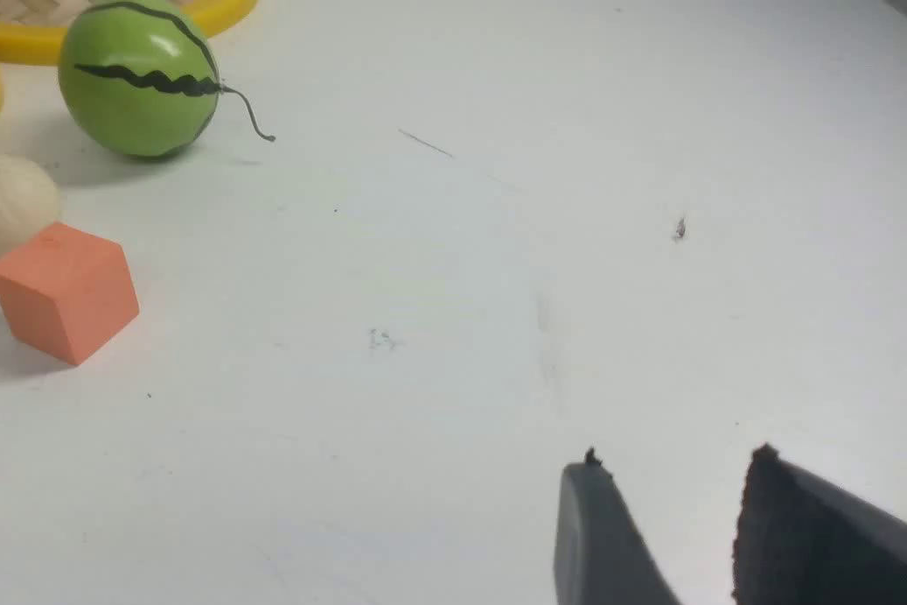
1. gripper aperture needed for the cube? Measure in meters.
Looks like 0.053 metres.
